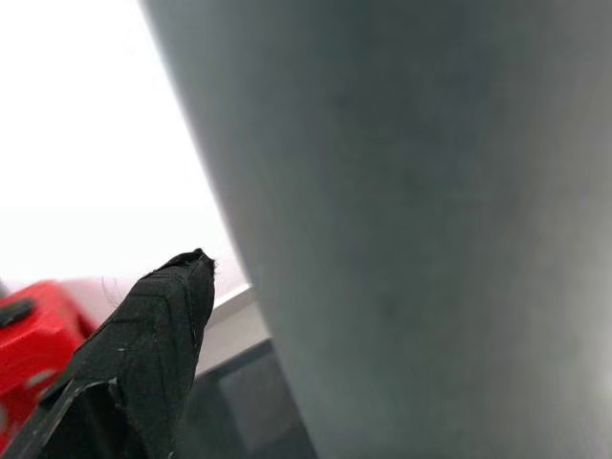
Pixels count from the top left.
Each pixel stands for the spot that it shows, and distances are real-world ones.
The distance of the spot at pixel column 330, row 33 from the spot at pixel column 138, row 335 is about six centimetres.
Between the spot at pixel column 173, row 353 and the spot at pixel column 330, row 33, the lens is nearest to the spot at pixel column 330, row 33.
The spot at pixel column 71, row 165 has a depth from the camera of eighty centimetres.
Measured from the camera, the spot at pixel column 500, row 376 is four centimetres away.
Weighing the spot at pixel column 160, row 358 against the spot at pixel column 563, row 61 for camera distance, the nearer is the spot at pixel column 563, row 61.
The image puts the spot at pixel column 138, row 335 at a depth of seven centimetres.
